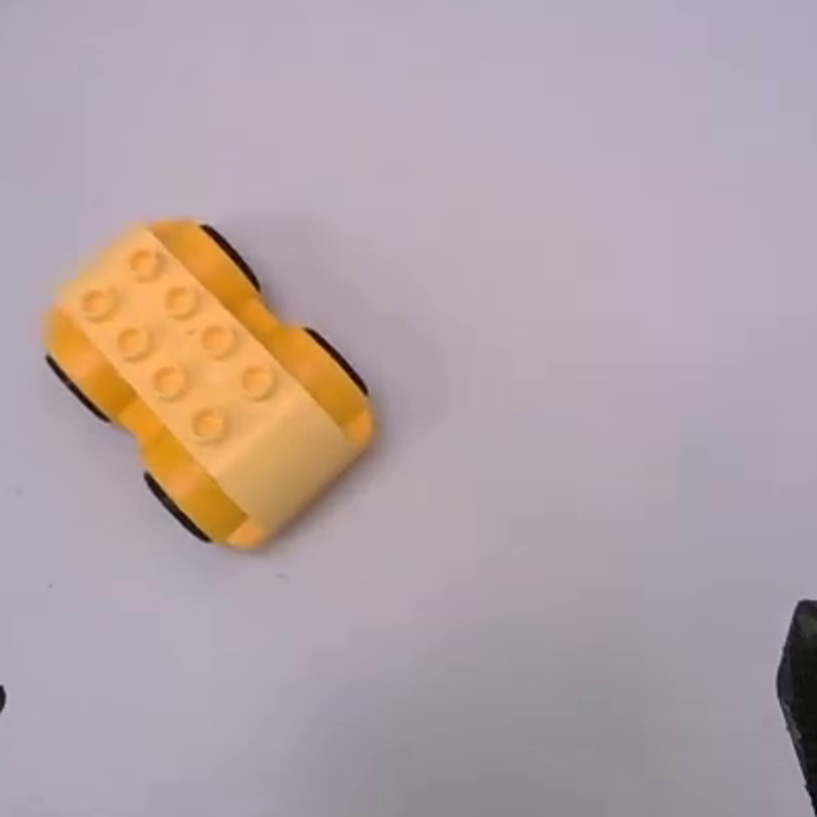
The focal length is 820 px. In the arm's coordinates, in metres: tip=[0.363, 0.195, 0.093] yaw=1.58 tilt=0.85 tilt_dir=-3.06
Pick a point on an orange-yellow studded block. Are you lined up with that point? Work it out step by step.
Orange-yellow studded block: pixel (244, 413)
Where the gripper would land if lowered straight down: (428, 675)
Gap right in the picture: about -0.042 m
Gap up in the picture: about 0.060 m
Picture right, in the arm's axes = (cos(yaw), sin(yaw)) = (cos(1.58), sin(1.58)) = (-0.009, 1.000)
Picture up, in the arm's axes = (-sin(yaw), cos(yaw)) = (-1.000, -0.009)
Move = gap right * picture right + gap up * picture up = -0.042 * (-0.009, 1.000) + 0.060 * (-1.000, -0.009) = (-0.060, -0.043) m
Goal = tip + move = (0.363, 0.195) + (-0.060, -0.043) = (0.303, 0.152) m
Distance to move = sqrt((-0.060)^2 + (-0.043)^2) = 0.074 m
Lined up (within 0.02 m)? 0.074 >= 0.02, so no
